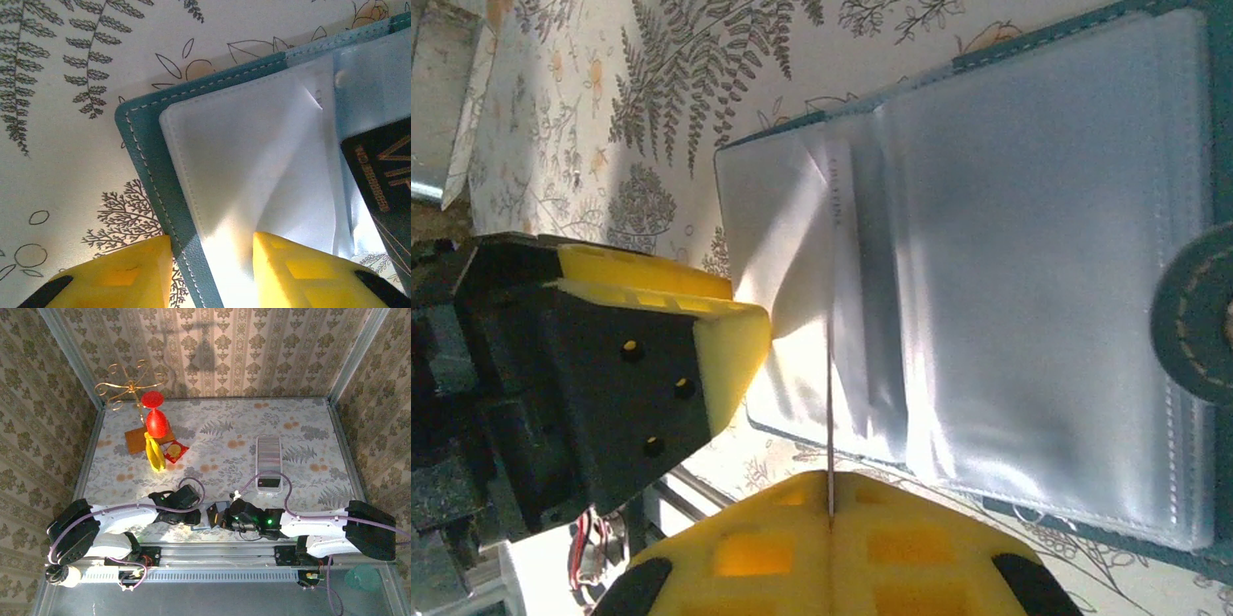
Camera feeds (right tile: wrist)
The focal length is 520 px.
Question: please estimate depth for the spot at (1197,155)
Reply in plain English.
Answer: About 3.3 inches from the camera.

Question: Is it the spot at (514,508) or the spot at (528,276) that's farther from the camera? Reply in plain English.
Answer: The farther one is the spot at (528,276).

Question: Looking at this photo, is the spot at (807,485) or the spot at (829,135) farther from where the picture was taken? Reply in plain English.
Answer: I'd go with the spot at (829,135).

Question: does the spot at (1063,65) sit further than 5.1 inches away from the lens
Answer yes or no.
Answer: No.

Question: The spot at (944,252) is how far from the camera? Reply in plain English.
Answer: Maybe 4.6 inches.

